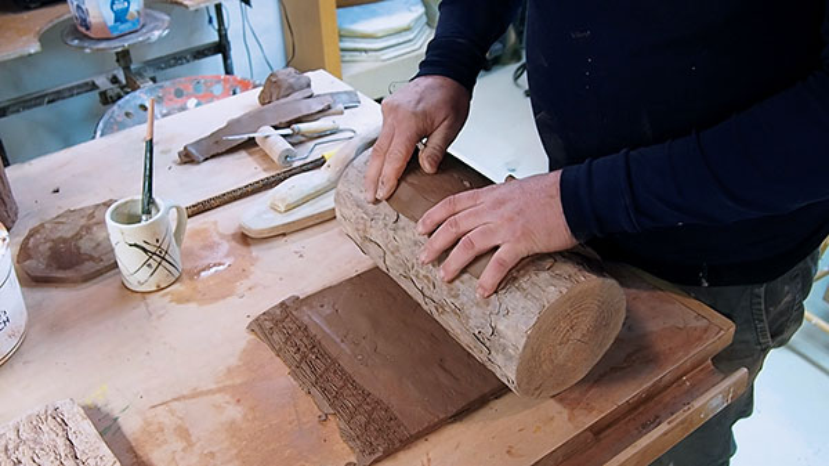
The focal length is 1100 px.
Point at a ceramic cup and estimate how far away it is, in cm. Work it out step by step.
Position in the image: (147, 244)
Endpoints: (136, 197), (156, 289)
Size in the image = sqrt((156 - 136)^2 + (289 - 197)^2) = 94 px
Physical size: about 10.4 cm
Depth = focal length * physical size / size in the image = 1100 * 10.4 / 94 = 121.7 cm
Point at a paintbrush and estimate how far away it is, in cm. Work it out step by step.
Position in the image: (148, 165)
Endpoints: (145, 220), (151, 98)
Size in the image = sqrt((151 - 145)^2 + (220 - 98)^2) = 122 px
Physical size: about 13.4 cm
Depth = focal length * physical size / size in the image = 1100 * 13.4 / 122 = 120.8 cm
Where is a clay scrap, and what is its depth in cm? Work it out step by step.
Position in the image: (253, 123)
Endpoints: (178, 155), (329, 96)
Size in the image = sqrt((329 - 178)^2 + (155 - 96)^2) = 162 px
Physical size: about 22.1 cm
Depth = focal length * physical size / size in the image = 1100 * 22.1 / 162 = 150.1 cm
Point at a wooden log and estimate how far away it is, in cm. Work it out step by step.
Position in the image: (507, 321)
Endpoints: (339, 185), (598, 357)
Size in the image = sqrt((598 - 339)^2 + (357 - 185)^2) = 311 px
Physical size: about 30.3 cm
Depth = focal length * physical size / size in the image = 1100 * 30.3 / 311 = 107.2 cm
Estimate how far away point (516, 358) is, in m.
1.043
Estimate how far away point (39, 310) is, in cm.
121.1
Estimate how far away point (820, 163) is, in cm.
100.4
